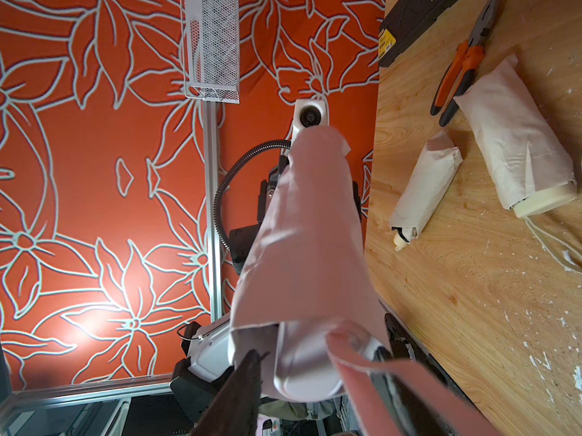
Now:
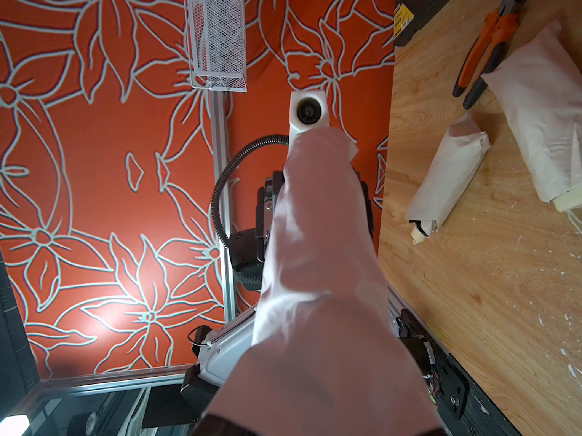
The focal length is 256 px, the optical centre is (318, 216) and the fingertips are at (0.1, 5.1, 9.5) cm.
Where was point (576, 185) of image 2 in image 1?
[529, 194]
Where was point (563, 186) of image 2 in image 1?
[519, 195]
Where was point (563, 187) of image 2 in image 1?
[519, 196]
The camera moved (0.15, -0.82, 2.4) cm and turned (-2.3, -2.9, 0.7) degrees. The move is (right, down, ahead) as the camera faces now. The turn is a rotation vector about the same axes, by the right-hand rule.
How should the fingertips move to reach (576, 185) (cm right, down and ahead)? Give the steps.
Match in image 1: (529, 194)
Lens distortion: small
Corrected for the turn = (529, 194) rotated by (2.3, 2.9, -0.7) degrees = (552, 180)
Shift in x = 552 - 576 = -24 px
Pixels from centre = 552 - 318 = 234 px
Depth = (focal length * move right - pixels from centre * move ahead) / shift = (256 * 0.15 - 234 * 2.4) / (-24) = (38.4 - 561.6) / (-24) = -523.2 / (-24) = 21.8 cm
Right of the camera = (x - centre x) * depth / focal length = (576 - 318) * 21.8 / 256 = 22.0 cm
Down from the camera = (y - centre y) * depth / focal length = (185 - 216) * 21.8 / 256 = -2.6 cm
Offset = (right, down, depth) - fingertips = (22.0, -2.6, 21.8) - (0.1, 5.1, 9.5) = (21.9, -7.7, 12.3) cm
Is that point where the fingertips would close? no
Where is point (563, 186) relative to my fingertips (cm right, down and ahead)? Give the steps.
Match in image 1: (519, 195)
Lens distortion: small
Corrected for the turn = (519, 195) rotated by (2.3, 2.9, -0.7) degrees = (541, 181)
Shift in x = 541 - 563 = -22 px
Pixels from centre = 541 - 318 = 223 px
Depth = (focal length * move right - pixels from centre * move ahead) / shift = (256 * 0.15 - 223 * 2.4) / (-22) = (38.4 - 535.2) / (-22) = -496.8 / (-22) = 22.6 cm
Right of the camera ~ 21.6 cm
Down from the camera ~ -2.5 cm
Offset = (right, down, depth) - fingertips = (21.6, -2.5, 22.6) - (0.1, 5.1, 9.5) = (21.5, -7.6, 13.1) cm
Is that point where the fingertips would close? no
